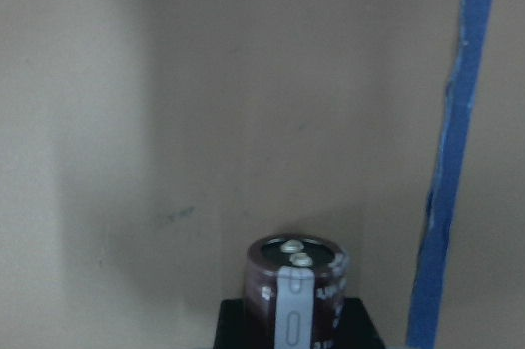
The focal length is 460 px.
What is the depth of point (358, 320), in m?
0.140
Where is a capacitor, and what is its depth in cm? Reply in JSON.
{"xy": [293, 304], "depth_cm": 12.5}
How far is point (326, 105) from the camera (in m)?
0.144
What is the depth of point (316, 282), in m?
0.124
